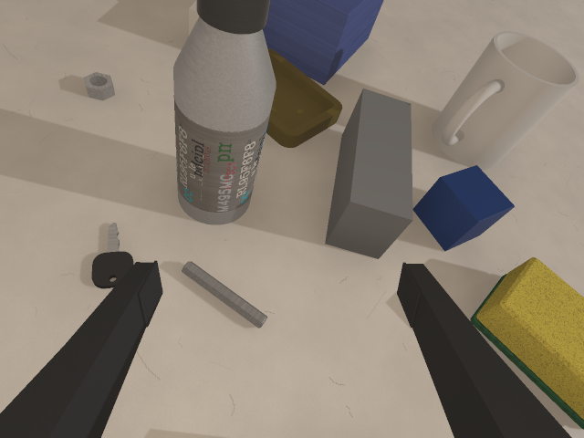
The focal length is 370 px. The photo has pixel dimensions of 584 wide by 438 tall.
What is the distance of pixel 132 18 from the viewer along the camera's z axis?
35.8 centimetres

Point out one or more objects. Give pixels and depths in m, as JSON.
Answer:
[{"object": "nut", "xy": [99, 86], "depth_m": 0.283}, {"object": "key", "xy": [110, 262], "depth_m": 0.215}, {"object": "block", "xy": [372, 177], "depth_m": 0.237}, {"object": "tray", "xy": [298, 105], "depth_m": 0.337}, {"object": "sponge", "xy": [539, 331], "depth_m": 0.220}, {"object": "bottle", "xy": [222, 109], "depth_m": 0.170}]

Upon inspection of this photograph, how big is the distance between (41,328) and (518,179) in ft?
1.302

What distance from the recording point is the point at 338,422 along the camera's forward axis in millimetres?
198

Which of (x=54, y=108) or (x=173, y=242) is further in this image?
(x=54, y=108)

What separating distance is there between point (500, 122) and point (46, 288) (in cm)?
34.6

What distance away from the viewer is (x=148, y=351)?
0.643 feet

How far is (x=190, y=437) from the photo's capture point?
0.179 m

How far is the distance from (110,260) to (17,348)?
0.060 meters

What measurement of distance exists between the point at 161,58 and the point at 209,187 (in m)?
0.187

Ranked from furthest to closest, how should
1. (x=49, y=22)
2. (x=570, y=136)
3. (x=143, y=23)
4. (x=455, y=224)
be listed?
(x=570, y=136) → (x=143, y=23) → (x=49, y=22) → (x=455, y=224)

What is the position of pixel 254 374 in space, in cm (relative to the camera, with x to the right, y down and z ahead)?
(-2.1, 8.5, 20.2)

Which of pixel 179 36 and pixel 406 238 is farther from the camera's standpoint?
pixel 179 36

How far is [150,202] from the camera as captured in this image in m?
0.248

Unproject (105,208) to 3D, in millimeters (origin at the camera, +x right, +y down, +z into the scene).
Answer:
(-120, -7, 238)

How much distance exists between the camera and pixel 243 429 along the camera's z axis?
18.6cm

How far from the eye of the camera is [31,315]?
193 millimetres

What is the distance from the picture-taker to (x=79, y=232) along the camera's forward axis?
225 mm
